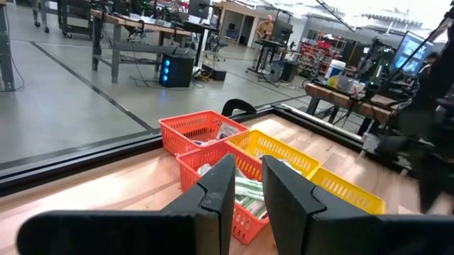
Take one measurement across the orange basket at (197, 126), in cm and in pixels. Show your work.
True size ≈ 16.2 cm
Opposite edges: (162, 138), (238, 123)
Size in pixels = √((238 - 162)² + (138 - 123)²) = 77 px
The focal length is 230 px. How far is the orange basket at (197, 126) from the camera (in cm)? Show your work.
Distance = focal length × true size / size in pixels = 230 × 16.2 / 77 = 48.4 cm
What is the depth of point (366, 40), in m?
3.57
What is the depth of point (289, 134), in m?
0.65
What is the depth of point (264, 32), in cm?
389.8
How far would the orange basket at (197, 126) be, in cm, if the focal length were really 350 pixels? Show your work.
Distance = focal length × true size / size in pixels = 350 × 16.2 / 77 = 73.6 cm
